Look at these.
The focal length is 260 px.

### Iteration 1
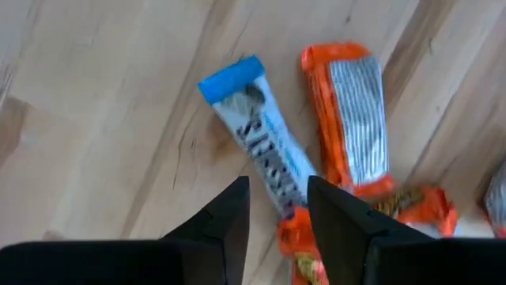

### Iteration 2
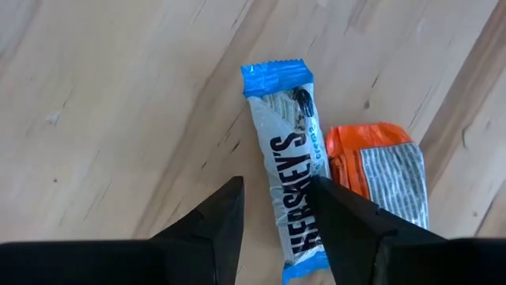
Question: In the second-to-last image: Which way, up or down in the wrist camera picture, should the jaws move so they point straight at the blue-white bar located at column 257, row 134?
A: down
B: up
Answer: B

